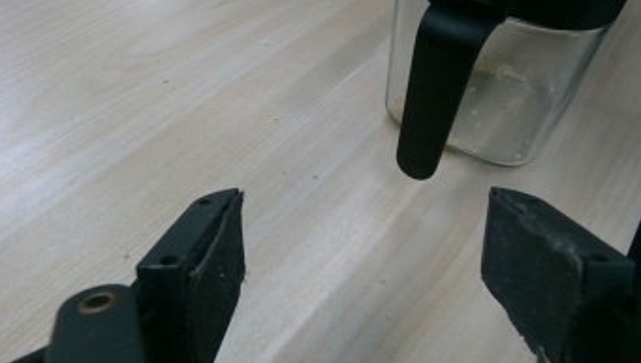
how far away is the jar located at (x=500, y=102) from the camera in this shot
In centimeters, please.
15.1 centimeters
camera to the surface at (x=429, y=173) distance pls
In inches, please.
5.7 inches
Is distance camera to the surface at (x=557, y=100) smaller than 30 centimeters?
Yes
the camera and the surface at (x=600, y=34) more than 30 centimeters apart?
No
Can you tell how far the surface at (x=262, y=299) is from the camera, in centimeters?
14.3 centimeters
